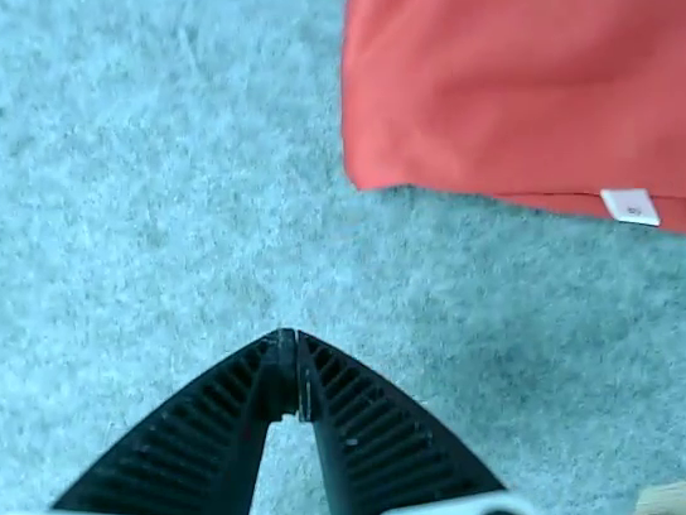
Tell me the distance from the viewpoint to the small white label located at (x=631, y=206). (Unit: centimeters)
22
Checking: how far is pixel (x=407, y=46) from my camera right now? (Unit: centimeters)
20
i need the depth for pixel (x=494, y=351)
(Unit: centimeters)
25
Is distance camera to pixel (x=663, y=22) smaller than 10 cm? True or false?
False
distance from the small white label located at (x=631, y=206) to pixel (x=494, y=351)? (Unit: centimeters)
8
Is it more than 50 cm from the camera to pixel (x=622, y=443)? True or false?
False
